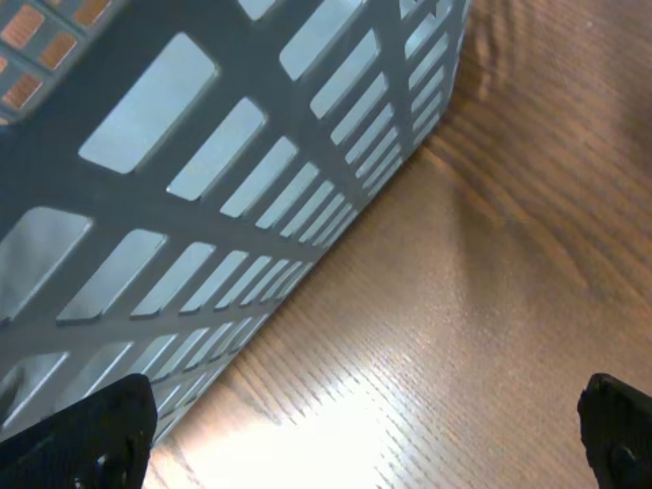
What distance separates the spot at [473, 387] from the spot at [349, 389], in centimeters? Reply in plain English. The actual distance between the spot at [473, 387] and the spot at [349, 389] is close to 7.3 centimeters.
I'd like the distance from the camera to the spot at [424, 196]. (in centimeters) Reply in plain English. The spot at [424, 196] sits 27.2 centimeters from the camera.
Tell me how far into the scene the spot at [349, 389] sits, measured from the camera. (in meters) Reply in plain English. The camera is separated from the spot at [349, 389] by 0.266 meters.
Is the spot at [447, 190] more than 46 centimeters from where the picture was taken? no
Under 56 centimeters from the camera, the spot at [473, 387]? yes
